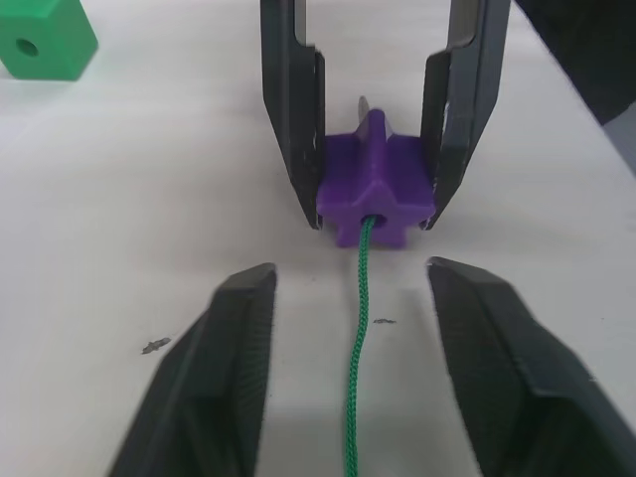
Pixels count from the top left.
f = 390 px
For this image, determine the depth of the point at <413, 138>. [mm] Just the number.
112
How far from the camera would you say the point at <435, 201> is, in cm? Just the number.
10.6
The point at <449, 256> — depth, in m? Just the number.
0.118
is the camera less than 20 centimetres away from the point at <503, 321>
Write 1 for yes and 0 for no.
1
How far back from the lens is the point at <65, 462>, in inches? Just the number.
3.4
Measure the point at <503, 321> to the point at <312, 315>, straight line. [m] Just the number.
0.053
